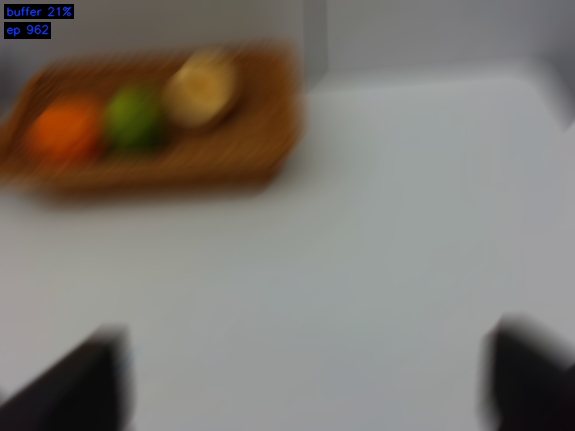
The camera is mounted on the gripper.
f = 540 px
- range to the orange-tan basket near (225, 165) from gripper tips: 37.7 cm
